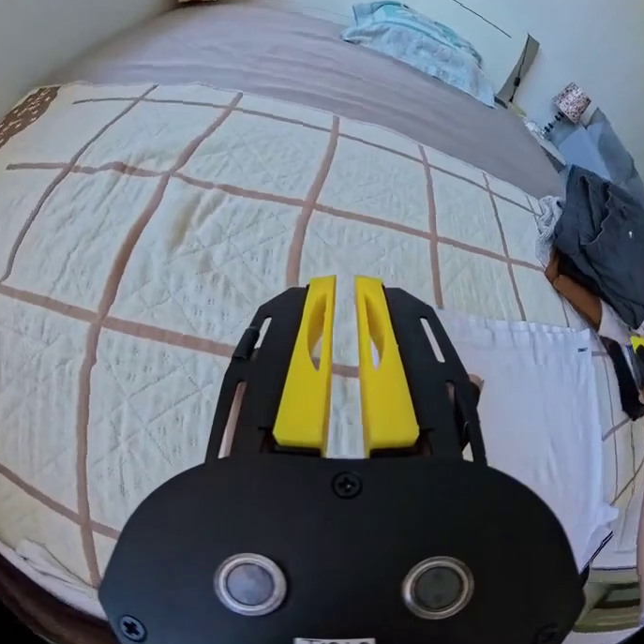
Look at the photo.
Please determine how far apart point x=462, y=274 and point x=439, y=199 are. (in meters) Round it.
About 0.16 m, straight-line.
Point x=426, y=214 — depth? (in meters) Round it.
Around 0.38 m.
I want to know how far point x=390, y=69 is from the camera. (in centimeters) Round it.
Roughly 66 cm.
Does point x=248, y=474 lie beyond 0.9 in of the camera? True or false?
true
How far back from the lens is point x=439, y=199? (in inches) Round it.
16 in from the camera.
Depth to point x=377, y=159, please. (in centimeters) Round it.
Its depth is about 40 cm.
